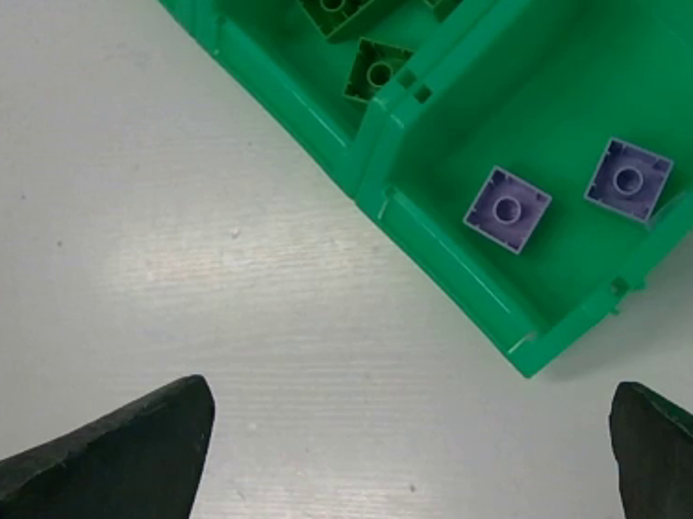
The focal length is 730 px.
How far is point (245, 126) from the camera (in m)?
0.397
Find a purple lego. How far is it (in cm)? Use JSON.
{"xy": [506, 210], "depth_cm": 35.3}
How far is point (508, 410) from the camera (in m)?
0.370
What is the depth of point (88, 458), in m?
0.100
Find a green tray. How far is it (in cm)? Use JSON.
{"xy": [606, 23], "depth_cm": 35.3}
